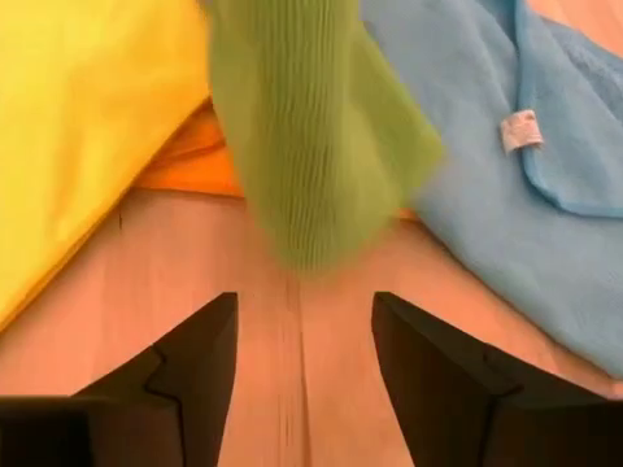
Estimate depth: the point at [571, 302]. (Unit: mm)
around 209 mm
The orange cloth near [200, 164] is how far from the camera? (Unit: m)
around 0.214 m
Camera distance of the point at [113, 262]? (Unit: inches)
around 7.5 in
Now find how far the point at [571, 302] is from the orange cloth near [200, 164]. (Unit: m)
around 0.192 m
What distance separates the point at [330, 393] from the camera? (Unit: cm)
around 18.0 cm
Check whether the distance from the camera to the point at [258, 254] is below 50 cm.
yes
